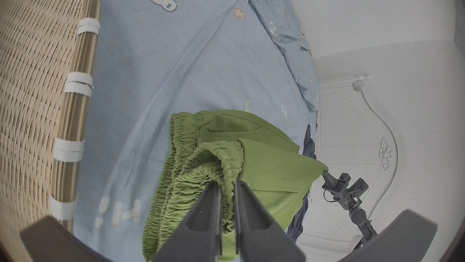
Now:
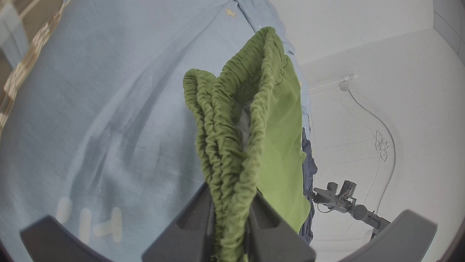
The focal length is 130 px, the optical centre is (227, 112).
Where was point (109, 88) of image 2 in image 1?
[127, 121]
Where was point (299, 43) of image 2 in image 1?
[315, 35]
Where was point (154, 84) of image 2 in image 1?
[162, 111]
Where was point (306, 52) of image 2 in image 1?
[323, 45]
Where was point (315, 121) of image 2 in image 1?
[323, 118]
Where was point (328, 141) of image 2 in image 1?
[333, 140]
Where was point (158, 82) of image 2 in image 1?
[164, 108]
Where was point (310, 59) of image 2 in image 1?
[326, 52]
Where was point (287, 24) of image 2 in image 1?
[305, 14]
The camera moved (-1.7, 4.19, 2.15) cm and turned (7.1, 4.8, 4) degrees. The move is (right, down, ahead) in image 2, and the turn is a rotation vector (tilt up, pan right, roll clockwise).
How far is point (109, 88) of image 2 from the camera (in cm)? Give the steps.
In image 1: (127, 121)
Lens distortion: too large to triangulate
Depth by eye ≈ 6.8 cm
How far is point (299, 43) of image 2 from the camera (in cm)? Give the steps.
In image 1: (315, 35)
Lens distortion: too large to triangulate
Depth by eye ≈ 131.0 cm
